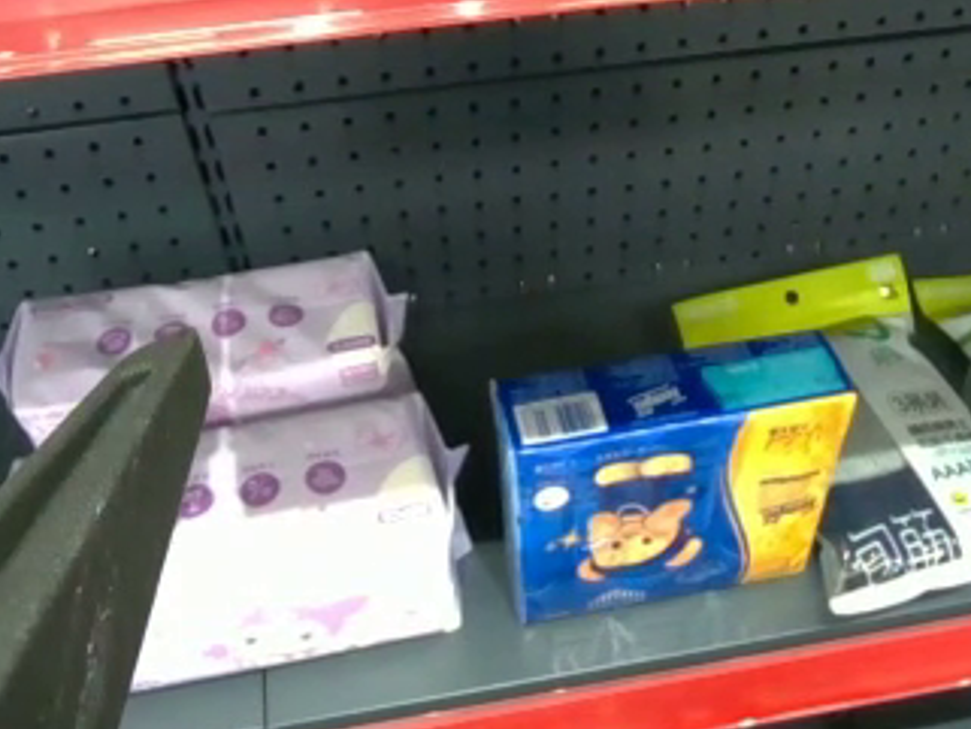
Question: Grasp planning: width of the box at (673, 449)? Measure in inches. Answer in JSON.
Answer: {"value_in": 6.3}

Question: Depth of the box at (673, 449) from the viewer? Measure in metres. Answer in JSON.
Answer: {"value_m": 0.450}

